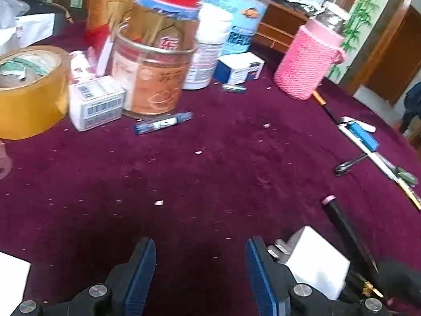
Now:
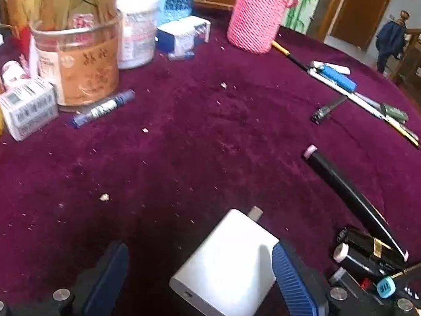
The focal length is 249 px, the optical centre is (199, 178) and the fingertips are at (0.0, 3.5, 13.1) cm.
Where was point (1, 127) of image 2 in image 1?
[64, 113]
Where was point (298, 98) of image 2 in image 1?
[325, 149]
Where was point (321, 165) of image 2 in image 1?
[335, 212]
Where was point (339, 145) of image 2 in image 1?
[351, 198]
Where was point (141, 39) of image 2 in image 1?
[204, 67]
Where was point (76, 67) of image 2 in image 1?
[151, 82]
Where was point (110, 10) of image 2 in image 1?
[192, 39]
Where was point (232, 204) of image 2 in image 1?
[259, 232]
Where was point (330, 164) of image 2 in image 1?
[341, 213]
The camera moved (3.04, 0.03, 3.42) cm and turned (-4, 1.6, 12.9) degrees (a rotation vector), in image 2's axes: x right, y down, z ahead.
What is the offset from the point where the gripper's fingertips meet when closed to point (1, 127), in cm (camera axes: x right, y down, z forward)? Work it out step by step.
In image 1: (64, 113)
Lens distortion: too large to triangulate
Depth ~ 17.1 cm
Right of the camera ~ -18.2 cm
Down from the camera ~ -4.7 cm
Offset = (right, down, depth) - fingertips = (-18.2, -4.7, 17.1) - (0.0, 3.5, 13.1) = (-18.2, -8.2, 4.0) cm
Would closing now pinch that exact spot? no
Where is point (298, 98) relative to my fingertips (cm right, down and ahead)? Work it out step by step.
In image 1: (325, 149)
Lens distortion: too large to triangulate
Depth ~ 29.6 cm
Right of the camera ~ 13.1 cm
Down from the camera ~ -10.5 cm
Offset = (right, down, depth) - fingertips = (13.1, -10.5, 29.6) - (0.0, 3.5, 13.1) = (13.1, -14.0, 16.5) cm
Would closing now pinch that exact spot? no
